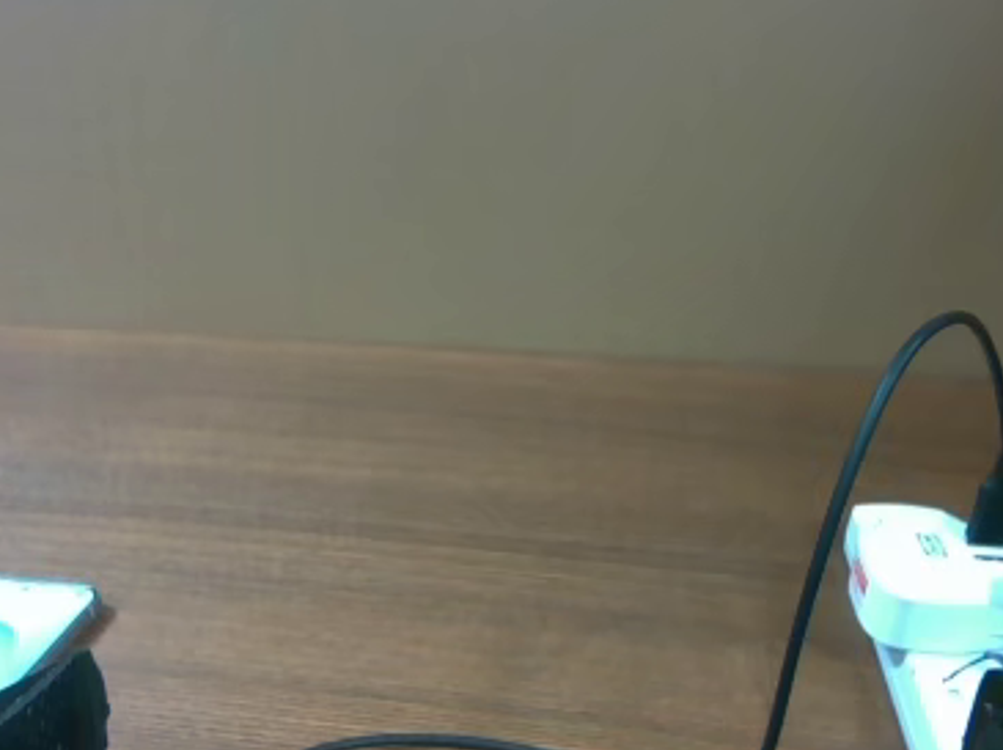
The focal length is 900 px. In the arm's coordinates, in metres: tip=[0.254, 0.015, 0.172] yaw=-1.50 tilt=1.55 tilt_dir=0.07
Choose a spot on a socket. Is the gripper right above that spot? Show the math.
Socket: at (946, 592)
Spot straight below the gripper: below the image
Offset right in the image ≈ 0.153 m
Offset up in the image ≈ 0.192 m
Image right, in the arm's axes = (cos(yaw), sin(yaw)) = (cos(-1.50), sin(-1.50)) = (0.071, -0.997)
Image up, in the arm's axes = (-sin(yaw), cos(yaw)) = (0.997, 0.071)
Move = offset right × image right + offset up × image up = 0.153 × (0.071, -0.997) + 0.192 × (0.997, 0.071) = (0.202, -0.139) m
New position = tip + move = (0.254, 0.015) + (0.202, -0.139) = (0.456, -0.124) m
Distance to move = √(0.202² + (-0.139)²) = 0.245 m
Lined up (within 0.02 m)? 0.245 ≥ 0.02, so no
